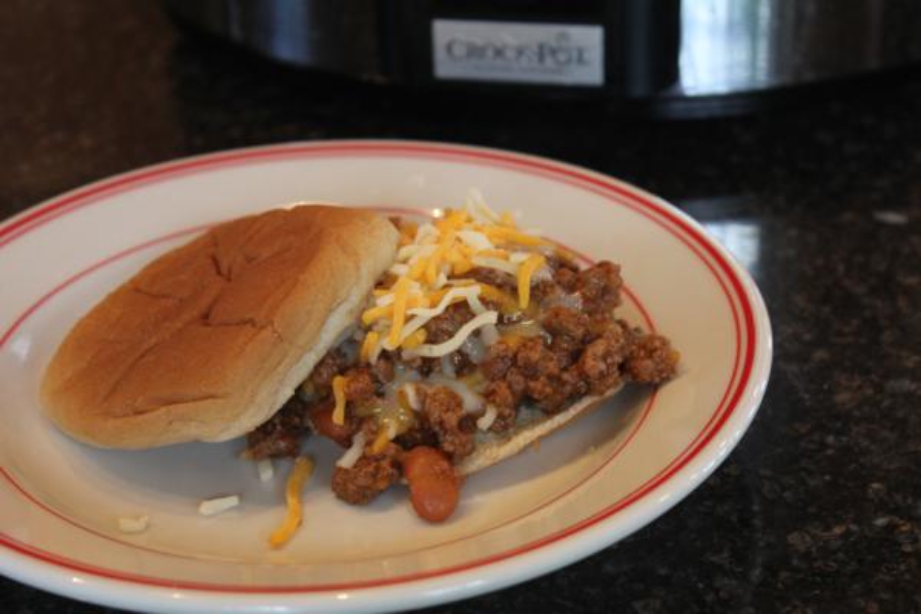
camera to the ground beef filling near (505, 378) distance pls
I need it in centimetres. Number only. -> 51.6
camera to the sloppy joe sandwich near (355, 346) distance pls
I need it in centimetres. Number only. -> 51.9
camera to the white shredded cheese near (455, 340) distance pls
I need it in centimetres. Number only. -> 50.8
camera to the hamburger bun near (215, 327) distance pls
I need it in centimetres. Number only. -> 50.5
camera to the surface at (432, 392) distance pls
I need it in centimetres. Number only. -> 50.9
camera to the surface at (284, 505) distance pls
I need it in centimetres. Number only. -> 50.6
